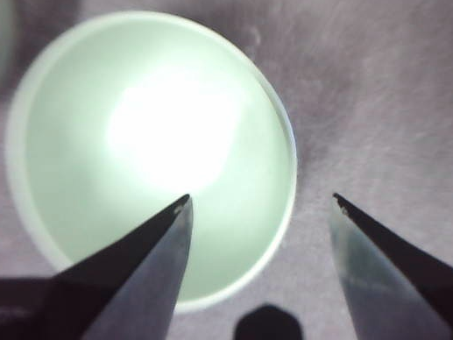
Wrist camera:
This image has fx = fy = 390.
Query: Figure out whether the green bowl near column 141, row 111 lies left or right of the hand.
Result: Left.
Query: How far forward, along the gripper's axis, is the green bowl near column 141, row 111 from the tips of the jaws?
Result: About 0.104 m.
